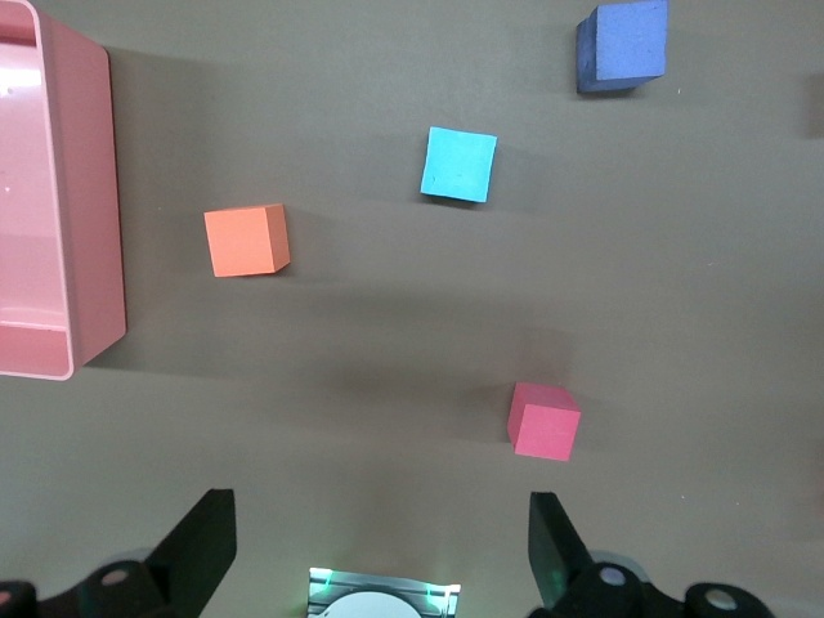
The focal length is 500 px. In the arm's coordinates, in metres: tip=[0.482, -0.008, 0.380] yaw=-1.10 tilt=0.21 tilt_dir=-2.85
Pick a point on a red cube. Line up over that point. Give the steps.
Red cube: pixel (543, 420)
Going straight down, the gripper lands at: (419, 267)
Error right in the image ≈ 0.129 m
Error up in the image ≈ -0.149 m
Image right, in the arm's axes = (cos(yaw), sin(yaw)) = (cos(-1.10), sin(-1.10)) = (0.454, -0.891)
Image up, in the arm's axes = (-sin(yaw), cos(yaw)) = (0.891, 0.454)
Move = error right · image right + error up · image up = 0.129 · (0.454, -0.891) + (-0.149) · (0.891, 0.454) = (-0.074, -0.183) m
Goal = tip + move = (0.482, -0.008) + (-0.074, -0.183) = (0.408, -0.191) m
Length of the move = √((-0.074)² + (-0.183)²) = 0.197 m
Lined up before moving (within 0.02 m)? 0.197 ≥ 0.02, so no
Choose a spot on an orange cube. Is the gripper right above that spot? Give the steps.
Orange cube: pixel (245, 242)
Going straight down, the gripper lands at: (419, 267)
Error right in the image ≈ -0.162 m
Error up in the image ≈ 0.039 m
Image right, in the arm's axes = (cos(yaw), sin(yaw)) = (cos(-1.10), sin(-1.10)) = (0.454, -0.891)
Image up, in the arm's axes = (-sin(yaw), cos(yaw)) = (0.891, 0.454)
Move = error right · image right + error up · image up = -0.162 · (0.454, -0.891) + 0.039 · (0.891, 0.454) = (-0.039, 0.162) m
Goal = tip + move = (0.482, -0.008) + (-0.039, 0.162) = (0.443, 0.154) m
Length of the move = √((-0.039)² + 0.162²) = 0.167 m
Lined up (within 0.02 m)? 0.167 ≥ 0.02, so no
